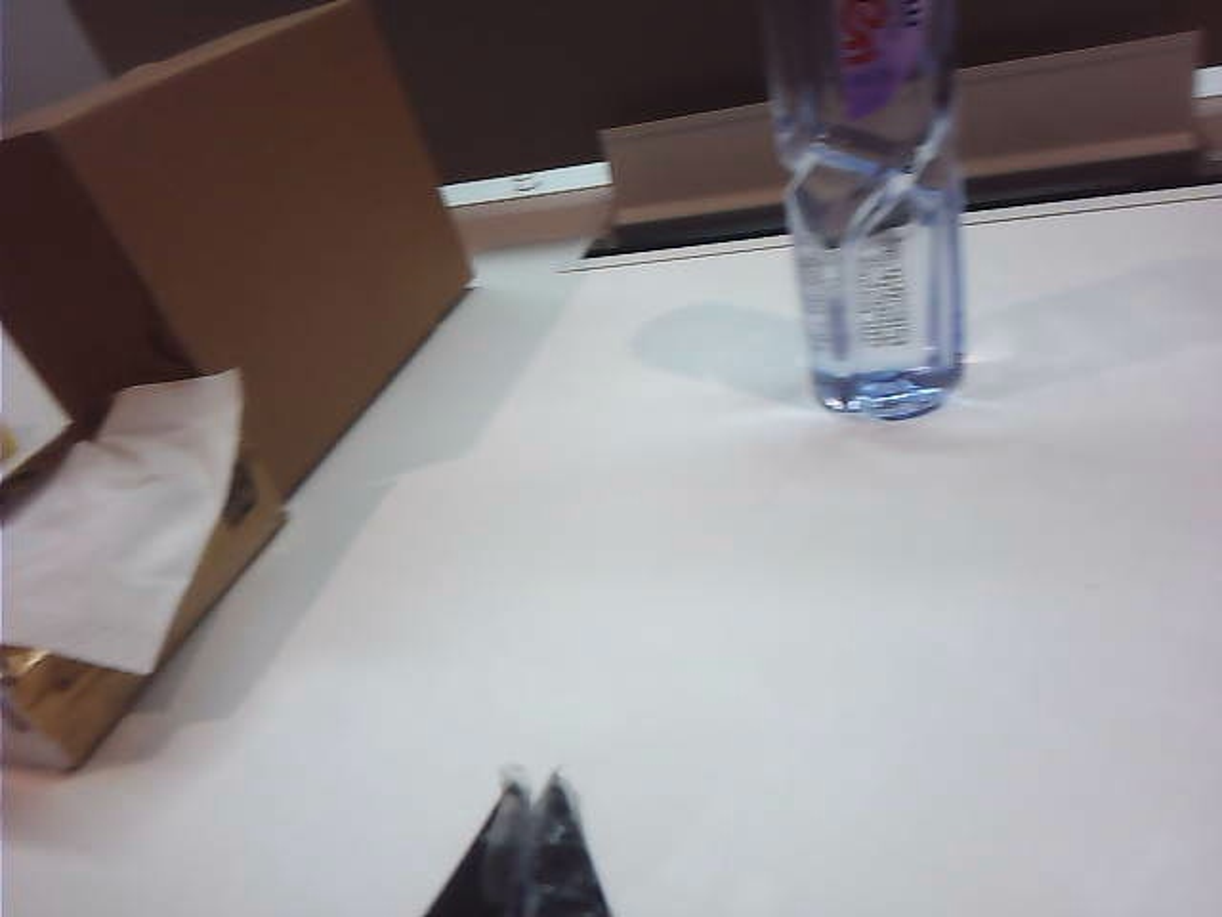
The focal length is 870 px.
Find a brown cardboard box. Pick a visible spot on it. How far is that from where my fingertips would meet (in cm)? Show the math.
Where the fingertips would meet: pixel (540, 793), depth ≈ 9.6 cm
Brown cardboard box: pixel (218, 211), depth ≈ 37.0 cm
Ahead = object depth − fingertip depth = 37.0 − 9.6 = 27.4 cm
Right of the fingertips ≈ -16.2 cm
Down from the fingertips ≈ -14.1 cm
Total distance = √(ahead² + right² + down²) = √(27.4² + (-16.2)² + (-14.1)²) = 34.8 cm
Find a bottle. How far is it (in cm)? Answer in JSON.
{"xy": [860, 67], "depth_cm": 27.6}
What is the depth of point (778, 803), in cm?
22.8
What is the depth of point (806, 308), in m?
0.352
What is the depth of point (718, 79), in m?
0.605
